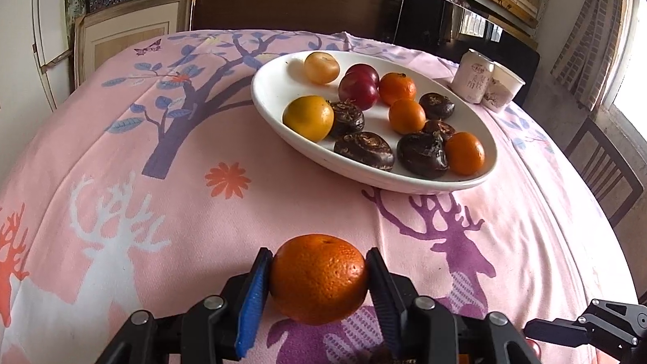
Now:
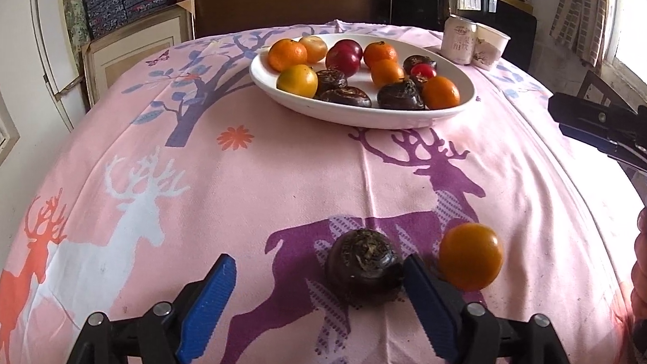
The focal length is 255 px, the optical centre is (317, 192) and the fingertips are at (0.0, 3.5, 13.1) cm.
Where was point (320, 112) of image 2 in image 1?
[337, 167]
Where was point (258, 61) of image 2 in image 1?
[262, 78]
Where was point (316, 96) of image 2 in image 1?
[331, 140]
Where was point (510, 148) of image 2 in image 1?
[519, 214]
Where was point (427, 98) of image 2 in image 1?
[451, 157]
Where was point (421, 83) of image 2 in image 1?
[444, 135]
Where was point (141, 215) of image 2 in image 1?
[112, 270]
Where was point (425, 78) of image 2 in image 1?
[446, 128]
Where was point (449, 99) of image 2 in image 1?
[475, 163]
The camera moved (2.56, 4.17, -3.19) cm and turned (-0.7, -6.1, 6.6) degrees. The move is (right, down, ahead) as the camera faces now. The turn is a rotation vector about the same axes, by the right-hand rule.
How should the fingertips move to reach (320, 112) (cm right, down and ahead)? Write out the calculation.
Match in image 1: (337, 167)
Lens distortion: small
Corrected for the turn = (337, 167) rotated by (0.7, 6.1, -6.6) degrees = (361, 160)
Parallax in y = 160 − 112 = 48 px
Pixels from centre = 160 − 192 = -32 px
Depth = (focal length × move down − pixels from centre × move ahead) / parallax = (255 × 4.17 − (-32) × (-3.19)) / 48 = (1063.35 − 102.08) / 48 = 961.27 / 48 = 20.0 cm
Right of the camera ≈ 0.2 cm
Down from the camera ≈ -6.5 cm
From the fingertips = (right, down, depth) − fingertips = (0.2, -6.5, 20.0) − (0.0, 3.5, 13.1) = (0.2, -10.0, 6.9) cm
Would the fingertips close on that exact spot? no
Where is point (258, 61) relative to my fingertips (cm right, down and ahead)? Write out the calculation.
Match in image 1: (262, 78)
Lens distortion: too large to triangulate
Estimated depth ≈ 26.2 cm
Right of the camera ≈ -6.8 cm
Down from the camera ≈ -15.1 cm
From the fingertips = (right, down, depth) − fingertips = (-6.8, -15.1, 26.2) − (0.0, 3.5, 13.1) = (-6.8, -18.6, 13.1) cm
Would the fingertips close on that exact spot? no
